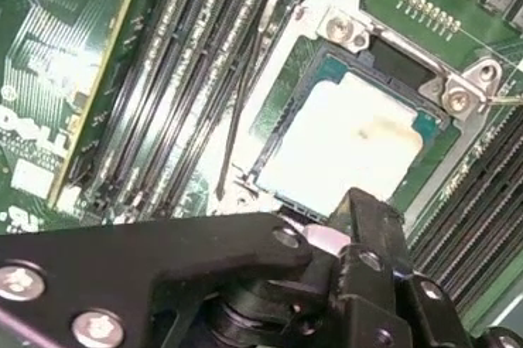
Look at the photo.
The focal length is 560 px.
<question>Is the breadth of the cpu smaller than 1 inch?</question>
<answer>No.</answer>
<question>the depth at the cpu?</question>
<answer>7.7 inches.</answer>
